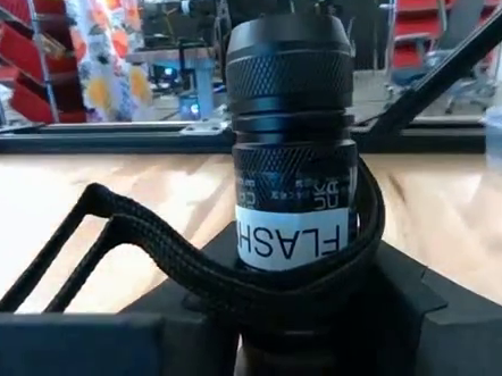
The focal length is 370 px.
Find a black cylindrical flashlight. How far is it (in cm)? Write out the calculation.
Location: (287, 53)
Edge pixels: (286, 14), (299, 266)
Apparent size = sqrt((299 - 286)^2 + (266 - 14)^2) = 252 px
Physical size ≈ 4.8 cm
Depth = focal length * physical size / apparent size = 370 * 4.8 / 252 = 7.0 cm
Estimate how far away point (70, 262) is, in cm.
22.4
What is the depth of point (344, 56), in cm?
7.2
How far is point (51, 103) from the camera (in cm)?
230.1
